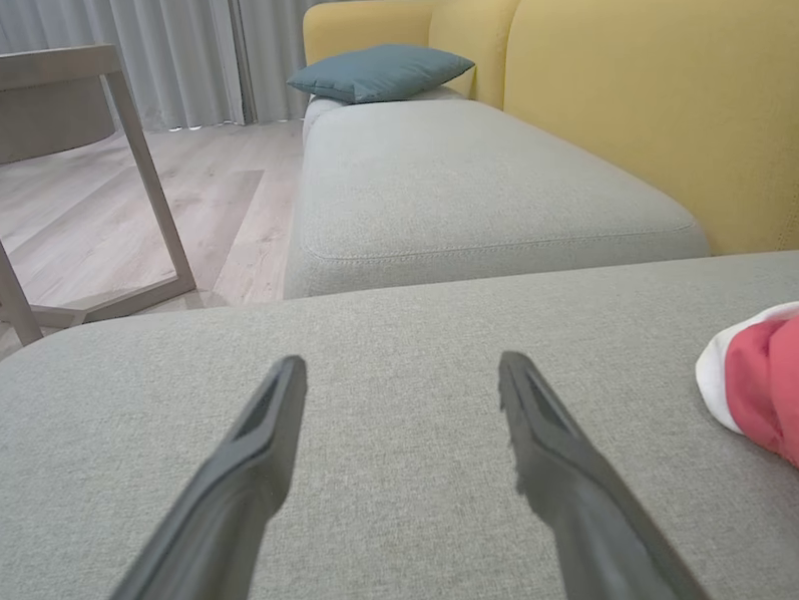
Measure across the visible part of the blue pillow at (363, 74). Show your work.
True size ≈ 66.2 cm
Edge pixels: (287, 81), (472, 65)
Size in pixels = sqrt((472 - 287)^2 + (81 - 65)^2) = 186 px
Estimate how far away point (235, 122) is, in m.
3.44
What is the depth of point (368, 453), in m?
0.26
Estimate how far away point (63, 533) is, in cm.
22.9
